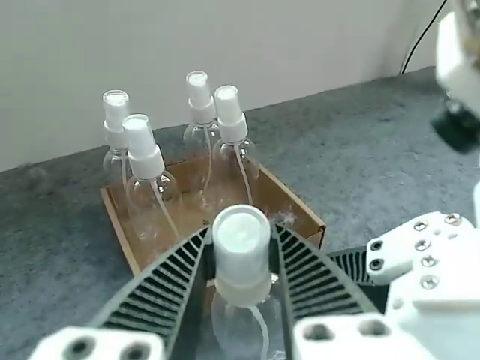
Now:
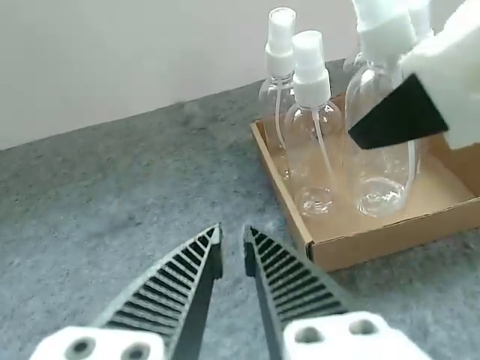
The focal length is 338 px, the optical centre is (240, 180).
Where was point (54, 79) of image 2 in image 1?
out of view
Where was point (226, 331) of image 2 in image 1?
out of view
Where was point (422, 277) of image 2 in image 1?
hidden
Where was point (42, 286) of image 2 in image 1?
out of view
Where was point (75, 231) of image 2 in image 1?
out of view
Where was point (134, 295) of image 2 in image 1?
on the gripper
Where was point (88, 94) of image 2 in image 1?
out of view
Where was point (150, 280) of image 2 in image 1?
on the gripper
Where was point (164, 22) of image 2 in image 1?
out of view
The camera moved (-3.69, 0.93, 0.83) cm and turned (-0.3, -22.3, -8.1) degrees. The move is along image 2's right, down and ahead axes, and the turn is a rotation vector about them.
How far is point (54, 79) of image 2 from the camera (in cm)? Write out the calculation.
Same point in image 1: out of view, so can't triangulate
Estimated depth: about 41.9 cm
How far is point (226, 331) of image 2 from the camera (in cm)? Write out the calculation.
Same point in image 1: out of view, so can't triangulate
Estimated depth: about 22.5 cm
